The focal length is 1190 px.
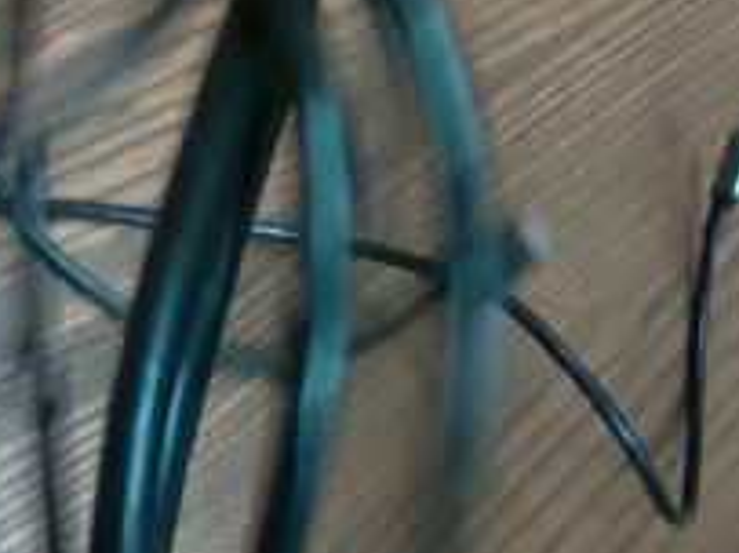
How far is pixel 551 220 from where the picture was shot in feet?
1.352

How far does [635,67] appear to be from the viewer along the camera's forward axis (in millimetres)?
448

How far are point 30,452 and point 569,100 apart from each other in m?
0.227

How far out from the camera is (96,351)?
31.4 centimetres

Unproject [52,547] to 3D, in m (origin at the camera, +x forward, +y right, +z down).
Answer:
(0.296, -0.082, 0.071)

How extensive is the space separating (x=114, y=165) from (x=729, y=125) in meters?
0.244

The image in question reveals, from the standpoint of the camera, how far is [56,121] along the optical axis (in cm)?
32.1

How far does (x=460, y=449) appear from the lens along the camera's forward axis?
37.3 centimetres

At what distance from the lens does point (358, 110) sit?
0.379 meters

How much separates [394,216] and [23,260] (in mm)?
122

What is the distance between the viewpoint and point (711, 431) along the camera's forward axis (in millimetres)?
432

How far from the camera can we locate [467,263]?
1.277 feet

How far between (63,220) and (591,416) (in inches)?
7.36

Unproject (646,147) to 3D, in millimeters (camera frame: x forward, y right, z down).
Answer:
(443, 93, -44)

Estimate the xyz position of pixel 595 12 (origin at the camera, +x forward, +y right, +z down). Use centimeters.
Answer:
(44.3, 7.6, -9.2)

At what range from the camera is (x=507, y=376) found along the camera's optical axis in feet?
1.275
